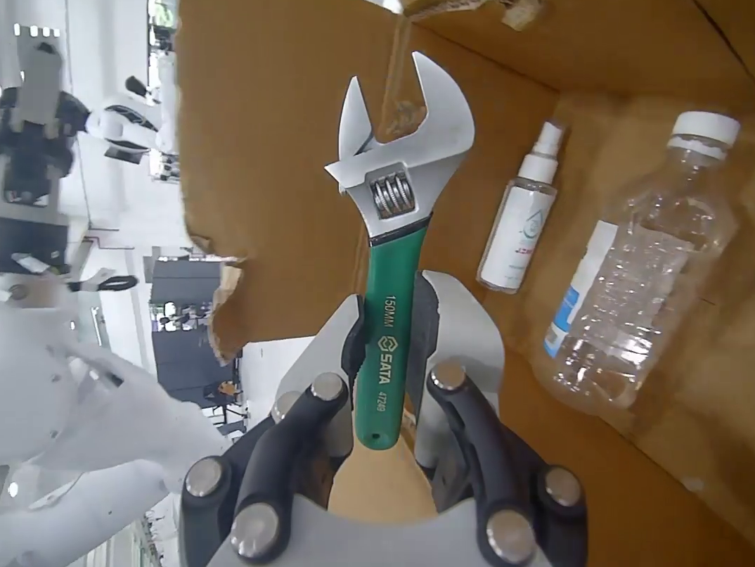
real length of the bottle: 7.1 inches.
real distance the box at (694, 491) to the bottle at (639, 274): 5.7 inches.
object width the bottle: 2.6 inches.
